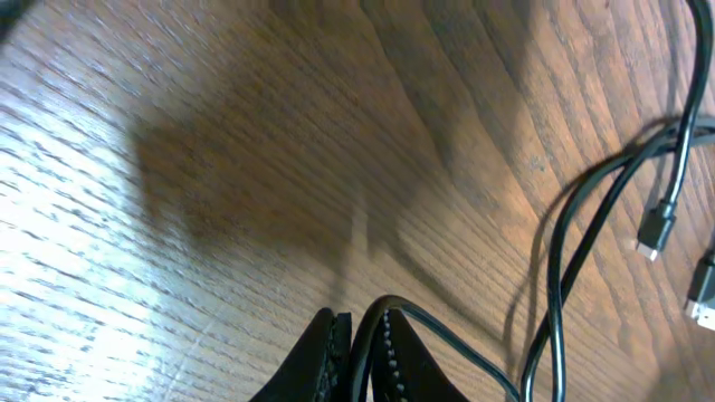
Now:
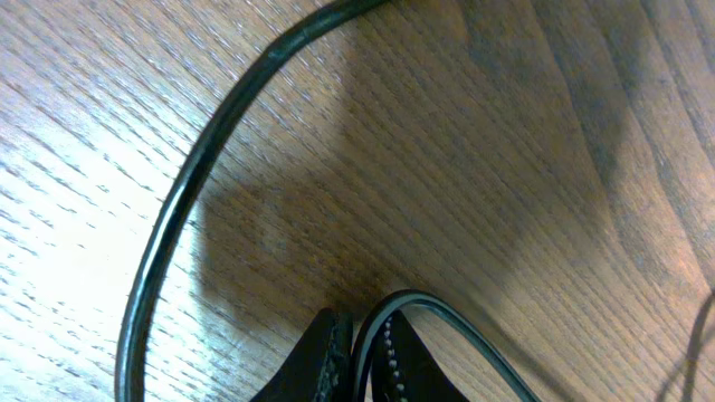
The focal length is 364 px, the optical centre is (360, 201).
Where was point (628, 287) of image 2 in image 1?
[464, 222]
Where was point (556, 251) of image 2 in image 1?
[390, 195]
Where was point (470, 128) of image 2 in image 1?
[277, 78]
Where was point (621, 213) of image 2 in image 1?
[448, 154]
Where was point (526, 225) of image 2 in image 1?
[355, 172]
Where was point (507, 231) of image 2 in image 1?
[336, 179]
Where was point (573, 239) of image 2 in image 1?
[405, 182]
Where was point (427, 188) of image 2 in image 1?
[240, 142]
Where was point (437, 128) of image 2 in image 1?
[239, 80]
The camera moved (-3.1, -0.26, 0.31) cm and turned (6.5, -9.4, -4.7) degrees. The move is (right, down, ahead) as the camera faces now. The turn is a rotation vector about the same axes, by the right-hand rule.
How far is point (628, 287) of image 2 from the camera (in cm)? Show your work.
In image 1: (464, 222)
Lens distortion: small
Without the rotation = (464, 222) rotated by (-6.5, 9.4, 4.7) degrees = (530, 278)
Shift in x = 530 - 628 = -98 px
Pixels from centre = 530 - 360 = 170 px
Depth = (focal length × move right - pixels from centre × move ahead) / shift = (364 × (-3.1) - 170 × 0.31) / (-98) = (-1128.4 - 52.7) / (-98) = -1181.1 / (-98) = 12.1 cm
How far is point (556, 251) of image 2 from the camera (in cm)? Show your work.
In image 1: (390, 195)
Lens distortion: small
Without the rotation = (390, 195) rotated by (-6.5, 9.4, 4.7) degrees = (450, 242)
Shift in x = 450 - 556 = -106 px
Pixels from centre = 450 - 360 = 90 px
Depth = (focal length × move right - pixels from centre × move ahead) / shift = (364 × (-3.1) - 90 × 0.31) / (-106) = (-1128.4 - 27.9) / (-106) = -1156.3 / (-106) = 10.9 cm
